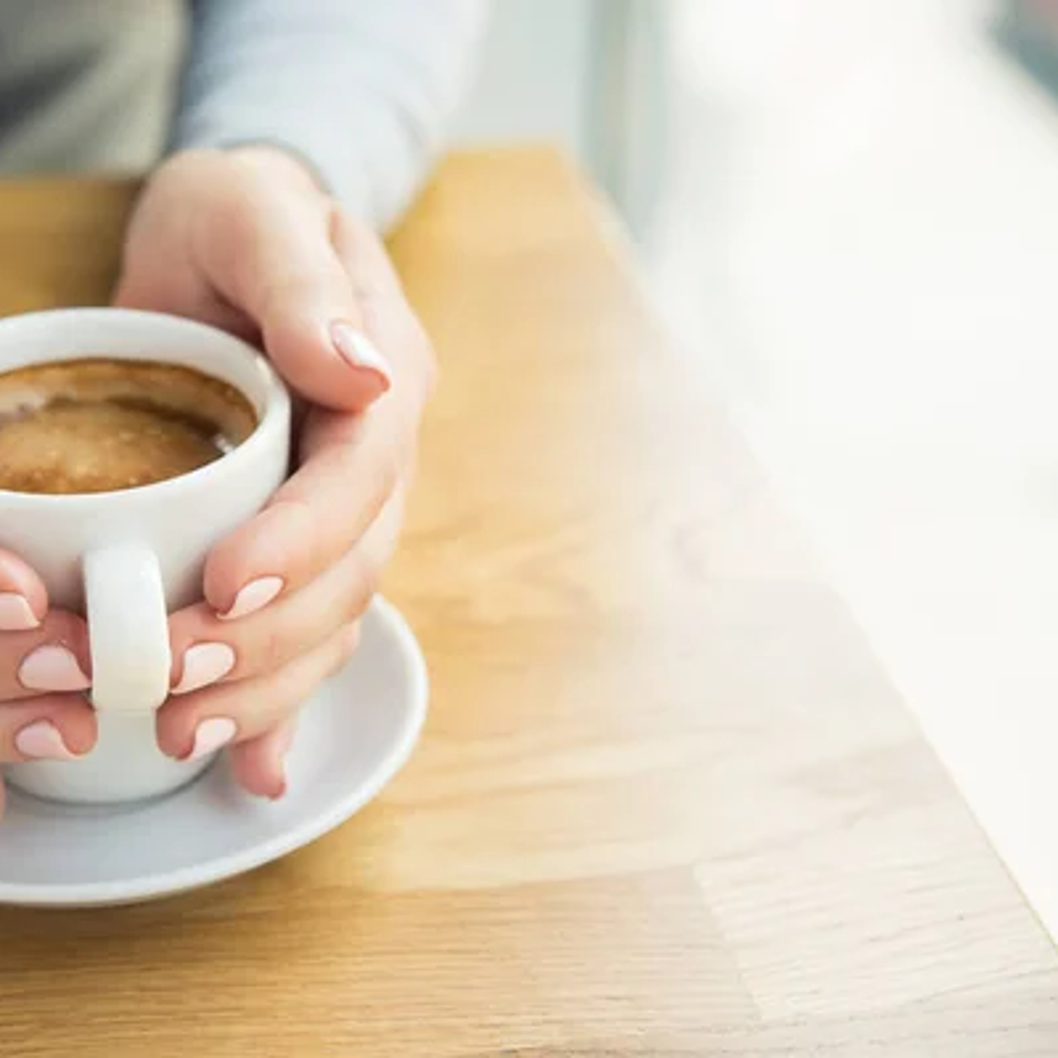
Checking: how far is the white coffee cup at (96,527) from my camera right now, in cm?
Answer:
Somewhere near 54.4 cm.
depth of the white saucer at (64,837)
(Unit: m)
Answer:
Maybe 0.581 m.
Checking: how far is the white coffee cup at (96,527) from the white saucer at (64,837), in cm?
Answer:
About 7.8 cm, straight-line.
